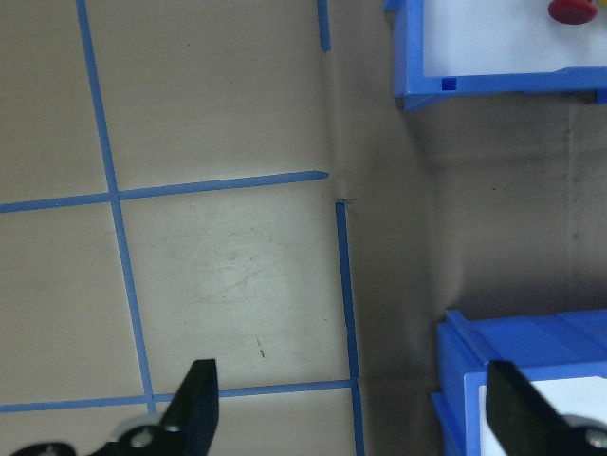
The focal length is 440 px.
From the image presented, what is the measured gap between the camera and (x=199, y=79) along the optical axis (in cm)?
44.9

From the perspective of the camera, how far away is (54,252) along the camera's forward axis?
486mm

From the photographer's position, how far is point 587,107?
1.435 ft

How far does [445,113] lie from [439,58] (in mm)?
53

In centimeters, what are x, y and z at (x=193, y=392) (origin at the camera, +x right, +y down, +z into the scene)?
(-3.1, 4.5, 12.0)

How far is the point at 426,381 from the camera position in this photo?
1.614ft

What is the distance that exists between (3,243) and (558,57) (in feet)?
1.988

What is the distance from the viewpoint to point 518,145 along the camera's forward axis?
1.464 feet

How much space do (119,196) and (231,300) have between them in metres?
0.166

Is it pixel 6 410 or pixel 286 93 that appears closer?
pixel 286 93

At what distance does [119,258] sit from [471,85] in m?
0.391

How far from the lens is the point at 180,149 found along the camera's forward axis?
18.16 inches

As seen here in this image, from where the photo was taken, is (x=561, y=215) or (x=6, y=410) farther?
(x=6, y=410)

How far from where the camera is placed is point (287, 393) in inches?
19.77

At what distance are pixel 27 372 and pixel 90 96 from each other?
32.8cm

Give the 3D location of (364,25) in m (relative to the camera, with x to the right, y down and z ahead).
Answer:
(0.056, -0.201, 0.433)

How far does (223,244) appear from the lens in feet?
1.562

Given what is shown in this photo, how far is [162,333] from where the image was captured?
496mm

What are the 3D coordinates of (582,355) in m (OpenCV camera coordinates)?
(0.231, 0.107, 0.367)

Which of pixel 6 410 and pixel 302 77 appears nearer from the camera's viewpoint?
pixel 302 77

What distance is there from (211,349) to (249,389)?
6.4 cm
